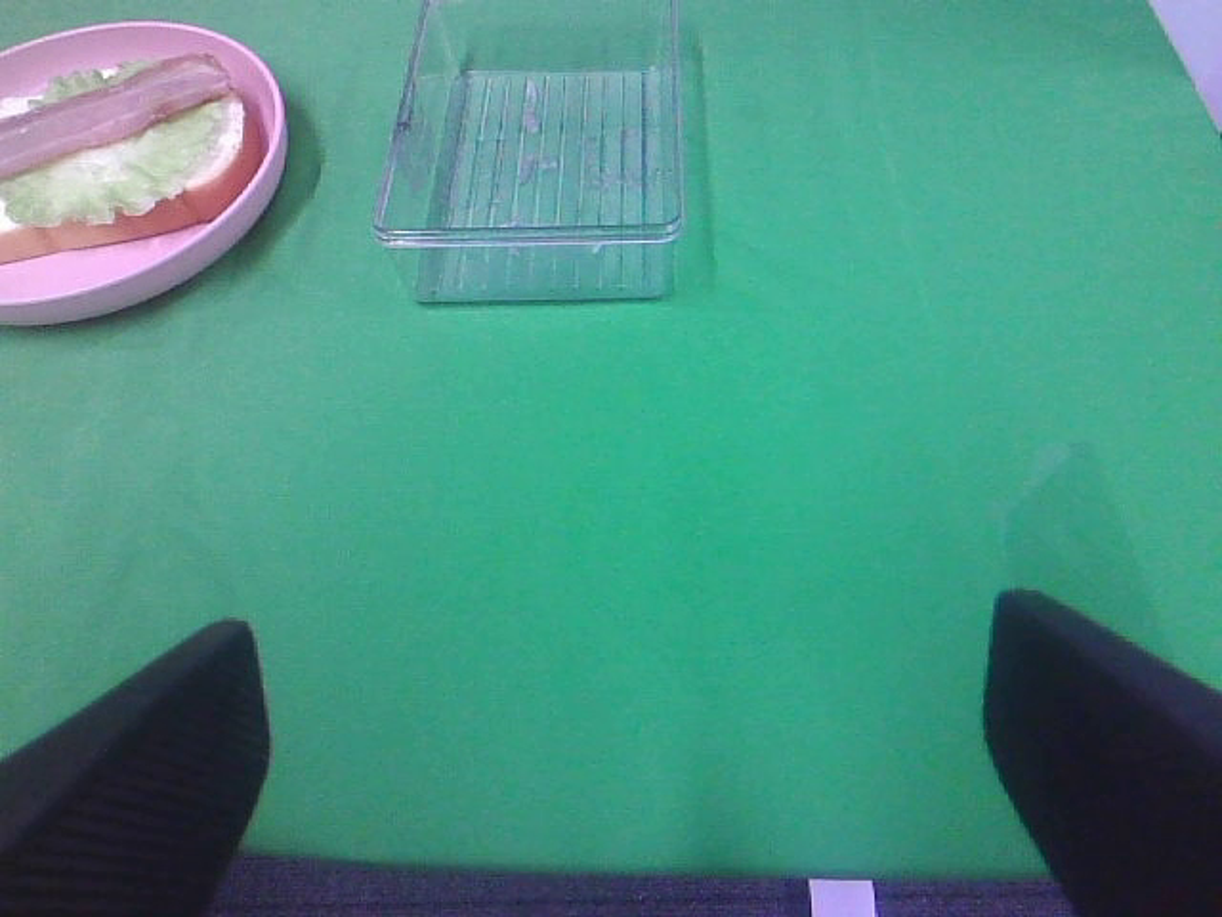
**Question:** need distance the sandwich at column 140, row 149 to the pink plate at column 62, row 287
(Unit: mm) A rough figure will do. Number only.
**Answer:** 76

